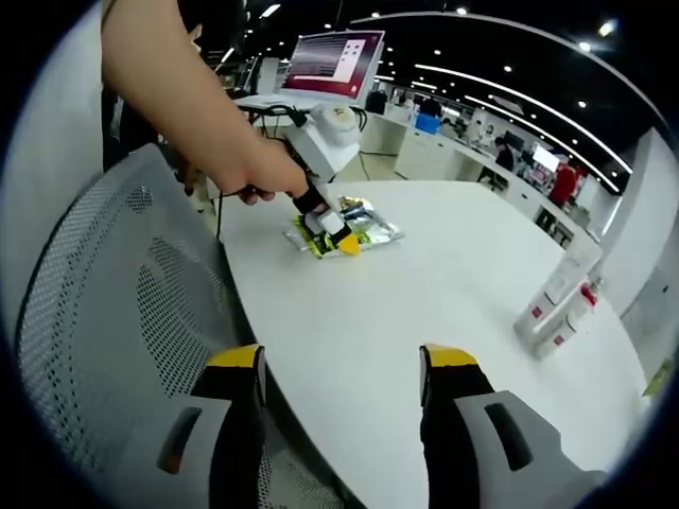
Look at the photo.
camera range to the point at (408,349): 0.223m.
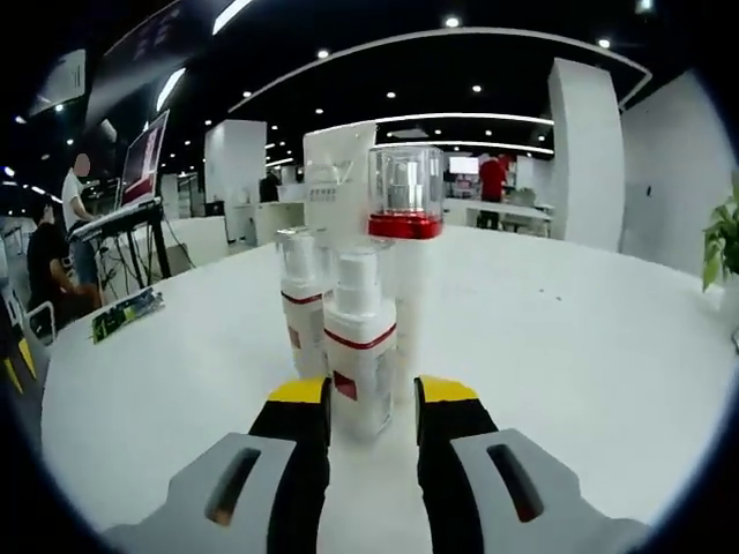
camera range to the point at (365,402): 0.115m.
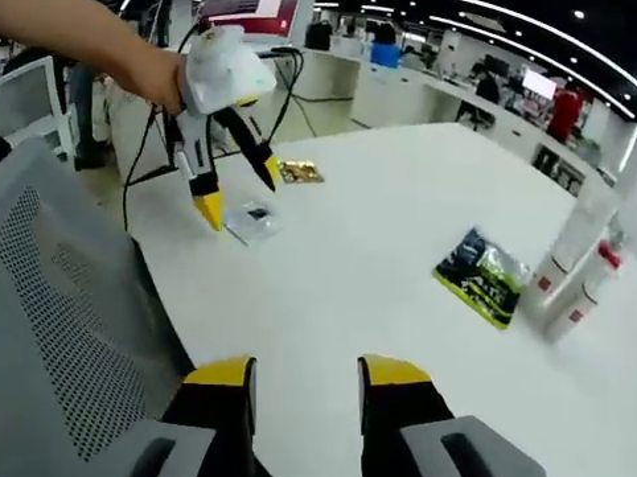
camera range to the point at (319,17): 4.226m.
